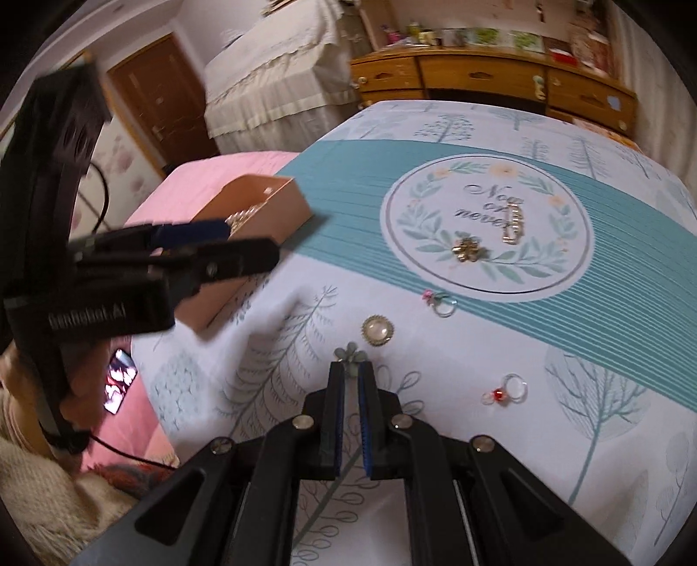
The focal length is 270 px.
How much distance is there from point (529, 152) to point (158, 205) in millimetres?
1519

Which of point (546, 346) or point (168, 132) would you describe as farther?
point (168, 132)

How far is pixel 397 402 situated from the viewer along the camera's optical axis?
0.307 ft

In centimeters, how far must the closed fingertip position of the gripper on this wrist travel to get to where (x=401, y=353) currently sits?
4.4

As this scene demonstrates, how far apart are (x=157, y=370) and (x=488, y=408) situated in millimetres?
300

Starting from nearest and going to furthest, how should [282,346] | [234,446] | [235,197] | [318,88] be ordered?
[234,446], [282,346], [235,197], [318,88]

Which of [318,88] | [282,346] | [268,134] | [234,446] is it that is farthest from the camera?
[268,134]

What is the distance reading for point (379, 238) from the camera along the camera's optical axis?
0.222 m

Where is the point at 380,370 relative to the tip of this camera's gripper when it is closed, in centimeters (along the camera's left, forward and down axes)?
(-1.8, 2.9, 0.7)

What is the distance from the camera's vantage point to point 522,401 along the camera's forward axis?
11.9cm

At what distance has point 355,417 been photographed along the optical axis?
147 mm

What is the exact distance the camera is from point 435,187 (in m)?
0.239

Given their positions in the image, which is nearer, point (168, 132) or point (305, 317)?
point (305, 317)

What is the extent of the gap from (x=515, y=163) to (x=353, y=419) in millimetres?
303

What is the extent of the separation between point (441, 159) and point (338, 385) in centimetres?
28.0

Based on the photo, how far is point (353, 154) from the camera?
1.088 feet

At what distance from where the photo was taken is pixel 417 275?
188 mm

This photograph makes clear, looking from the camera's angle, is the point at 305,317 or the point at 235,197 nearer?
the point at 305,317

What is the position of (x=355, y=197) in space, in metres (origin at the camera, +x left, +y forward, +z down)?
(-0.006, 0.267, -0.108)

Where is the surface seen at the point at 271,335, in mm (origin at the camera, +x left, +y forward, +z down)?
(61, 200, 28)

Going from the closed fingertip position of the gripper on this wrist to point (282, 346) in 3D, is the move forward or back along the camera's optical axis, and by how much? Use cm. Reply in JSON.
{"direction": "forward", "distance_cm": 6.2}

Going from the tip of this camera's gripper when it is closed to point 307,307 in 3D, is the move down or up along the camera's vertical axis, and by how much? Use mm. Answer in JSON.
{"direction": "up", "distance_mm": 31}

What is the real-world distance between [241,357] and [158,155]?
3283 millimetres

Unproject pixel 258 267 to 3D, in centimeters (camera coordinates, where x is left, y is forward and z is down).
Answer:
(4.4, 12.3, -1.6)

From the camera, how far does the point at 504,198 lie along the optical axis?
205 mm

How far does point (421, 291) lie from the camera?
0.180 metres

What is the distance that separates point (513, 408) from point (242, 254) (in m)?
0.162
